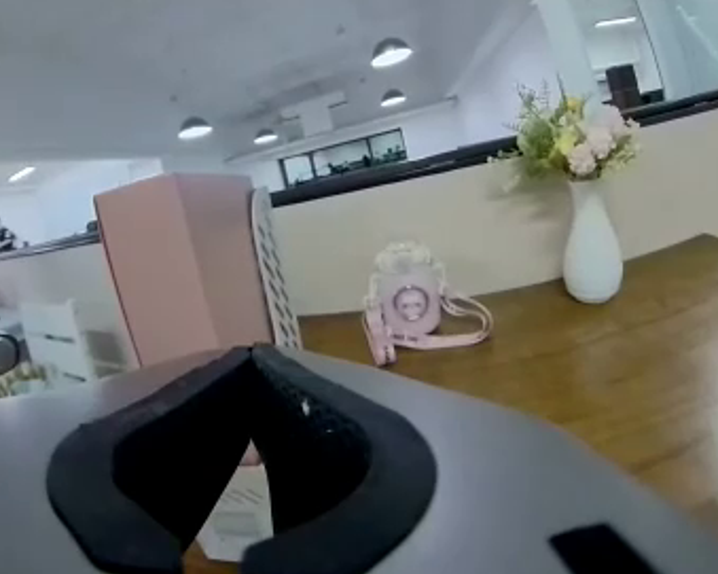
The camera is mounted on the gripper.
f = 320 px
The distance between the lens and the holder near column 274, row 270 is 0.364 m.
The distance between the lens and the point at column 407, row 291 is 0.531 m.
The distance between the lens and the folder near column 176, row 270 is 0.163 m.
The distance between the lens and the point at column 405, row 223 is 0.648 m.
